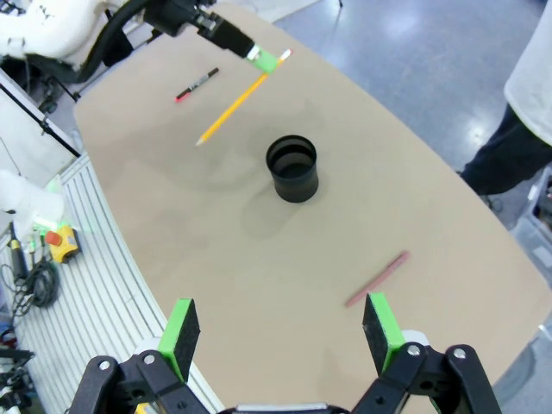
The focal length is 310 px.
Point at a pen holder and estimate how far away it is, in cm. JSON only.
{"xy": [291, 154], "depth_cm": 54.3}
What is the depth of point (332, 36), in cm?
198.5
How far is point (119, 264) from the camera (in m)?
0.74
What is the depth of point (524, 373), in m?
1.07
